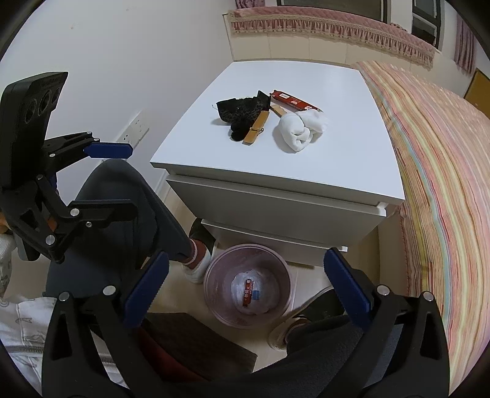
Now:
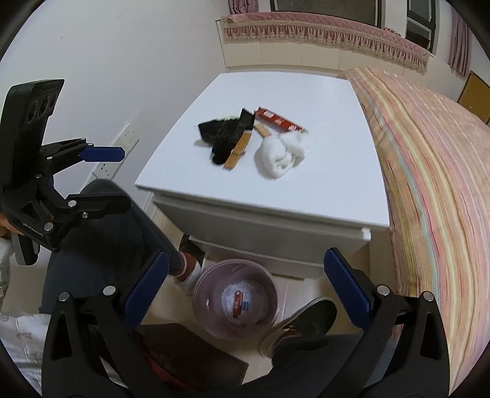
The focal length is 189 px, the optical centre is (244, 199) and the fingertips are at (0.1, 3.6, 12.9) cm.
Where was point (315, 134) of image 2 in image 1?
[330, 115]
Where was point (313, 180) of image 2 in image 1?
[330, 154]
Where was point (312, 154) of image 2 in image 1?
[329, 131]
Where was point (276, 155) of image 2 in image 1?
[295, 129]
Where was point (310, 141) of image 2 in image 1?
[327, 119]
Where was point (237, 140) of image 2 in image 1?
[256, 118]
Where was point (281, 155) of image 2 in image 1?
[300, 130]
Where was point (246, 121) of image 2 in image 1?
[263, 101]
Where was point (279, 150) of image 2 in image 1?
[298, 125]
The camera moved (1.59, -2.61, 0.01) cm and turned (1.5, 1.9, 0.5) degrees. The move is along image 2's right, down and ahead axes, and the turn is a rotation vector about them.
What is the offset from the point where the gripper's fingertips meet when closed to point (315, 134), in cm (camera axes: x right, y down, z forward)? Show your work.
Match in image 1: (330, 115)
Lens distortion: too large to triangulate
Estimated depth ~ 25.4 cm
Right of the camera ~ 10.5 cm
Down from the camera ~ -9.6 cm
Offset = (right, down, depth) - fingertips = (10.5, -9.6, 25.4) - (0.1, 3.6, 12.9) = (10.4, -13.2, 12.5) cm
If I closed now, would that point be between the fingertips? no
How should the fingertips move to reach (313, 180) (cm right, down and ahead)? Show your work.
Match in image 1: (330, 154)
Lens distortion: too large to triangulate
Estimated depth ~ 21.1 cm
Right of the camera ~ 8.1 cm
Down from the camera ~ -2.2 cm
Offset = (right, down, depth) - fingertips = (8.1, -2.2, 21.1) - (0.1, 3.6, 12.9) = (8.0, -5.8, 8.2) cm
If I closed now, would that point be between the fingertips? no
